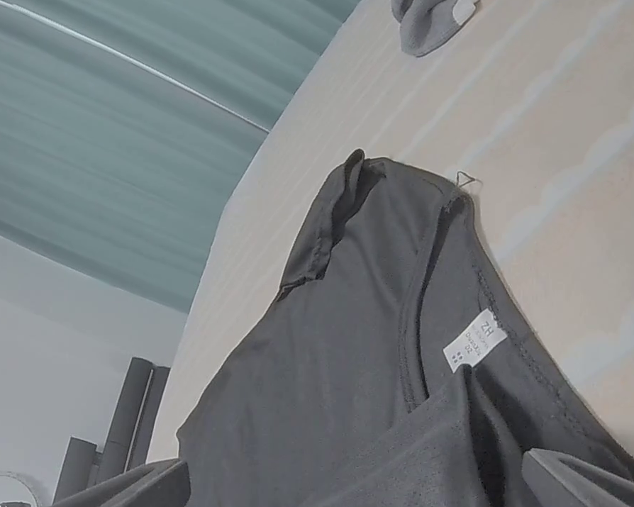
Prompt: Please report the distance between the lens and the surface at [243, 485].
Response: around 29.9 centimetres

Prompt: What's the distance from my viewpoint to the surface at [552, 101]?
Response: around 17.9 centimetres

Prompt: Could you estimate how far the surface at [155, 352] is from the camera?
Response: around 247.4 centimetres

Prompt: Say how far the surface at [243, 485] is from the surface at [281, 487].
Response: around 7.6 centimetres

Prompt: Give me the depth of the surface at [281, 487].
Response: around 24.6 centimetres

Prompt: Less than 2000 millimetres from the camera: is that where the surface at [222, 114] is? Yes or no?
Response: yes

